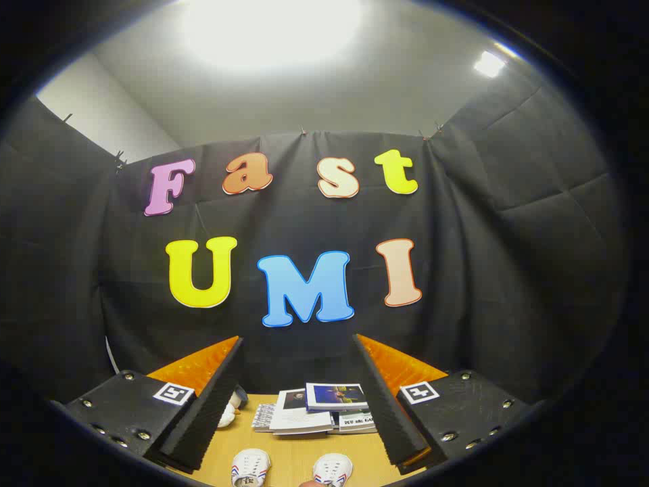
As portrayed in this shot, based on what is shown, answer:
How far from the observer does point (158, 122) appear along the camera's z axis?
2018 mm

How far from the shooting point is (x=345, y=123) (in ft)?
8.118

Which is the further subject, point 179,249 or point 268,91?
point 268,91

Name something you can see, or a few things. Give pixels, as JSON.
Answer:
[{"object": "table", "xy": [293, 453]}]

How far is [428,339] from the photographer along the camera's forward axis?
76.4 cm

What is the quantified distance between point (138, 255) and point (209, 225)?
0.422 m

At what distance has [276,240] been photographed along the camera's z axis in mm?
843

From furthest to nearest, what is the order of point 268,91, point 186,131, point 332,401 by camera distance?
1. point 186,131
2. point 268,91
3. point 332,401

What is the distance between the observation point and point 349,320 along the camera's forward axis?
77.2 centimetres

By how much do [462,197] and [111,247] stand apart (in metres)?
1.746

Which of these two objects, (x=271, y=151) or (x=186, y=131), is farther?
(x=186, y=131)

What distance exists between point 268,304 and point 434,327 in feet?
2.221

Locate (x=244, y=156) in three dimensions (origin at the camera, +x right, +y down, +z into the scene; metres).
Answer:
(-0.383, -0.500, 0.970)

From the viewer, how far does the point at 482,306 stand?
0.661 metres

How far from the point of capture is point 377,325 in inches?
30.44

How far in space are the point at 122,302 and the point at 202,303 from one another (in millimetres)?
501

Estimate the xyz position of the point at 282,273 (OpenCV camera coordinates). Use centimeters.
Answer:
(-15.5, 12.8, 80.2)

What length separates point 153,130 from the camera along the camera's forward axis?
1.965 meters
